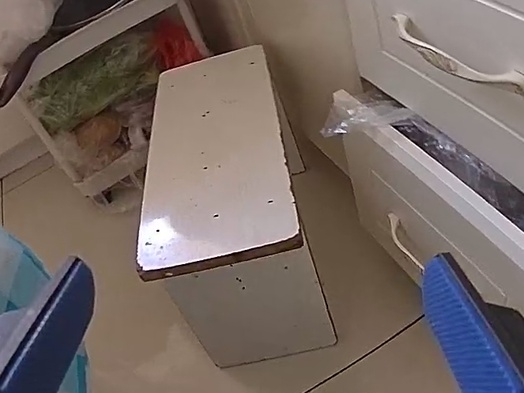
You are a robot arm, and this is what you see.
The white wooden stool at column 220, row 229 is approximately 16.5 cm in width.
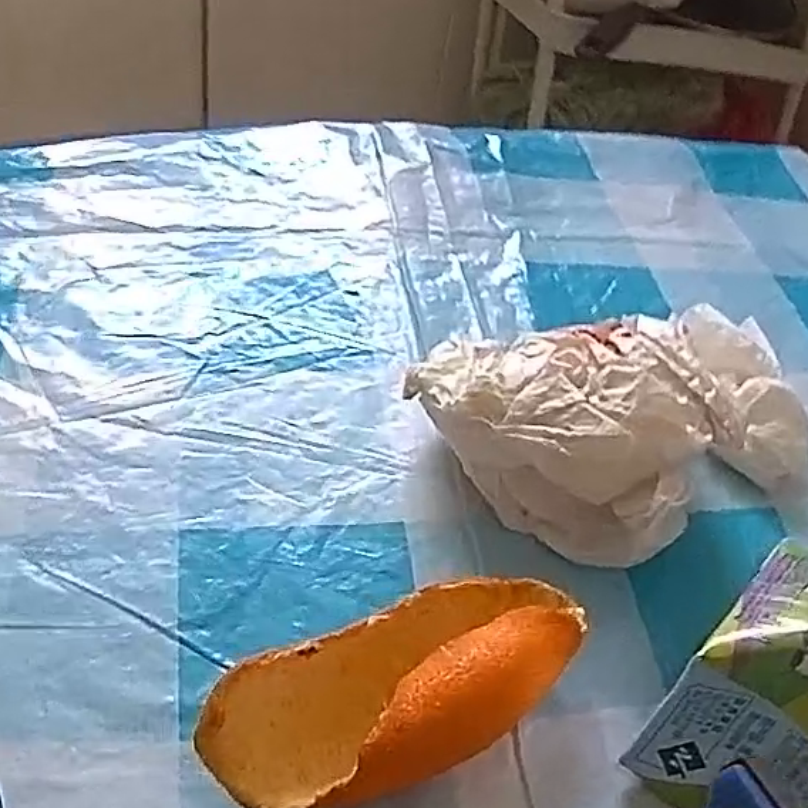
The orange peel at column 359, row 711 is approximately 3.4 cm in width.
